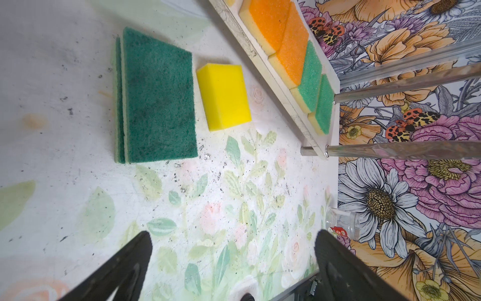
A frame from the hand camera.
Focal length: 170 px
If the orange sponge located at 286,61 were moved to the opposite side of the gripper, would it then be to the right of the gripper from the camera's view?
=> no
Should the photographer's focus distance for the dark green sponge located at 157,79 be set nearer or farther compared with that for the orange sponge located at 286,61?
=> nearer
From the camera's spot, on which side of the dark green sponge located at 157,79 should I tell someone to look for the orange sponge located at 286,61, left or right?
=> right
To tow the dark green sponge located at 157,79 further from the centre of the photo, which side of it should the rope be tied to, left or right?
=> left
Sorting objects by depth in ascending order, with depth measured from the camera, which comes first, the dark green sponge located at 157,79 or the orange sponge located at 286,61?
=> the dark green sponge
